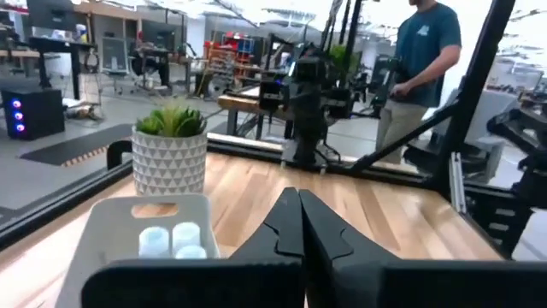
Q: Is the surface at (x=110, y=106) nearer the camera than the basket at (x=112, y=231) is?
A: no
